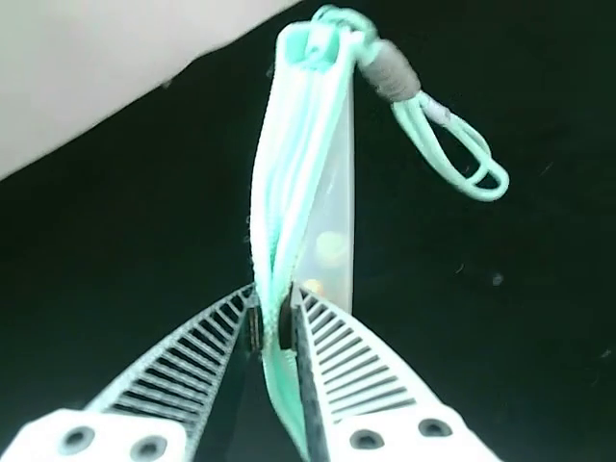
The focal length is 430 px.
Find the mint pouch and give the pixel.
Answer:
(332, 192)

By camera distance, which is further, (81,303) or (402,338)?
(81,303)

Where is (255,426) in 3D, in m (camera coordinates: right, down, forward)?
(-0.038, 0.145, 0.317)

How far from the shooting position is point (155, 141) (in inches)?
17.92

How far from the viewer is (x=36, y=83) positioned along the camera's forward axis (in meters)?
0.50

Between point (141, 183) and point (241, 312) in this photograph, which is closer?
point (241, 312)

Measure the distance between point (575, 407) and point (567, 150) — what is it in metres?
0.16

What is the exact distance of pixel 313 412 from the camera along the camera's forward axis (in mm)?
92

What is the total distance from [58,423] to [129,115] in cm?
47.1

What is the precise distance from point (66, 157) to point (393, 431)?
0.54m

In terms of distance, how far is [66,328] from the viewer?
421mm

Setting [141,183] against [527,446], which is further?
[141,183]

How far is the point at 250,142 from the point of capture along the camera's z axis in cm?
39.9

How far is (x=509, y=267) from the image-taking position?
0.929ft

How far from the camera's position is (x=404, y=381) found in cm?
9.1

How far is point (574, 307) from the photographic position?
0.863 feet

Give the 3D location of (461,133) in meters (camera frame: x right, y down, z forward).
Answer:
(0.114, -0.069, 0.323)

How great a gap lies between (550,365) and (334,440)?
23.7 centimetres
